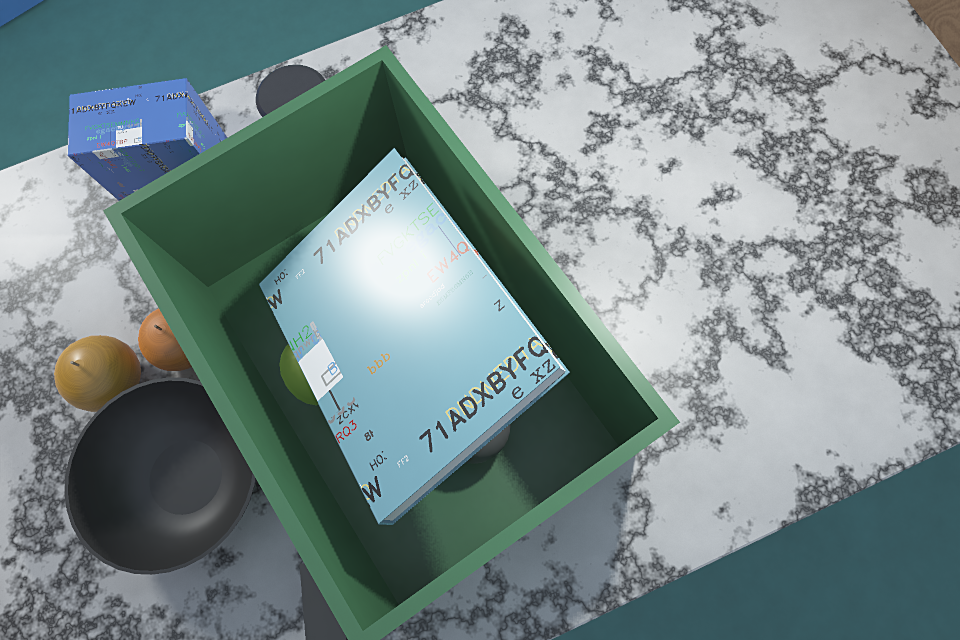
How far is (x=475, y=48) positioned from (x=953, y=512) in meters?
1.292

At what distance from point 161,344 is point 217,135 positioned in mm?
200

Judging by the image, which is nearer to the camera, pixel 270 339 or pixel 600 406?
pixel 600 406

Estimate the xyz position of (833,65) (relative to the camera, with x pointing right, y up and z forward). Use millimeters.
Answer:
(380, 274, 759)

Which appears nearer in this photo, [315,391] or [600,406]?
[315,391]

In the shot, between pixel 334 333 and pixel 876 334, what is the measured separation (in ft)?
1.654

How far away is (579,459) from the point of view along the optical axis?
641 mm

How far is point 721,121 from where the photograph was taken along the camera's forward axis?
743 mm

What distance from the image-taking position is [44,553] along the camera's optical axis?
0.636 m

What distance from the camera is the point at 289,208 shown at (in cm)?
67.5

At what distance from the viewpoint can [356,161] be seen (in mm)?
677

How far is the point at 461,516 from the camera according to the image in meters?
0.630

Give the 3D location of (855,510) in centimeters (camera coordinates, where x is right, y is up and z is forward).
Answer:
(73.5, -37.3, 138.2)

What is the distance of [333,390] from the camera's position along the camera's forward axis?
20.80 inches

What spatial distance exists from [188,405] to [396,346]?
0.257 metres

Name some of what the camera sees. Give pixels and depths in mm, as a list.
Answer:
- book (405,337): 510 mm

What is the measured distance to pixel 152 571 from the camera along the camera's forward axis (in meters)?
0.577

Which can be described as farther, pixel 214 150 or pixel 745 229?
pixel 745 229
